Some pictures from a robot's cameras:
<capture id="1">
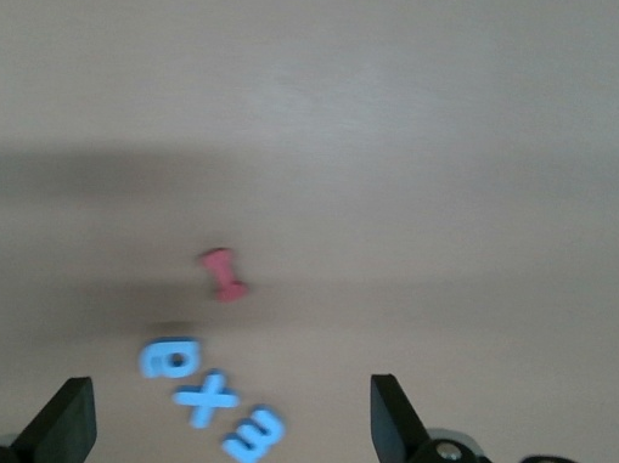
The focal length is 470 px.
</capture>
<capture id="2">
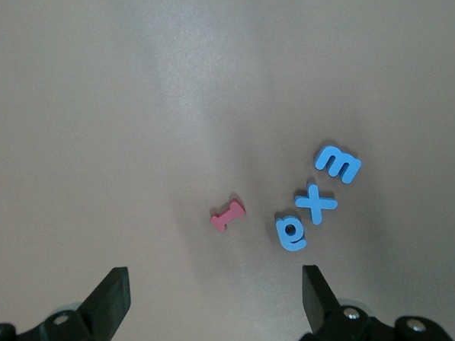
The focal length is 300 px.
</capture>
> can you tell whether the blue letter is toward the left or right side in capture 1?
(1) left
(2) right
(1) left
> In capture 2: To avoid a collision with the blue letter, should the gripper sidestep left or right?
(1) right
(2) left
(2) left
